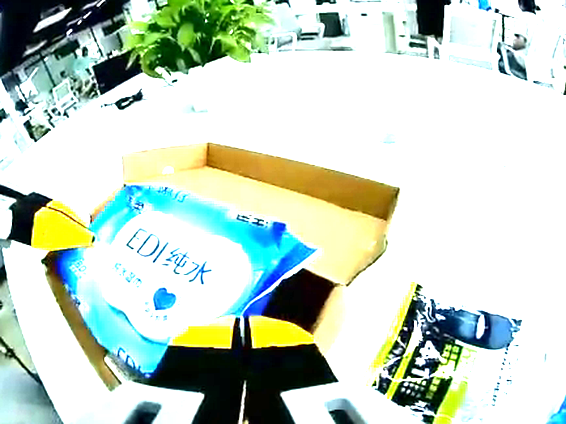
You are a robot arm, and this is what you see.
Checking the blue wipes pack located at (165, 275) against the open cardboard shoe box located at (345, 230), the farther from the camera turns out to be the open cardboard shoe box.
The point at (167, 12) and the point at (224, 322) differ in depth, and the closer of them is the point at (224, 322).
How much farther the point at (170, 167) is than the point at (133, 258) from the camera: 218 mm.
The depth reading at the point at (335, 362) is 216 mm.
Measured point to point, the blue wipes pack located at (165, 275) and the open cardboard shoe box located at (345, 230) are 173 mm apart.
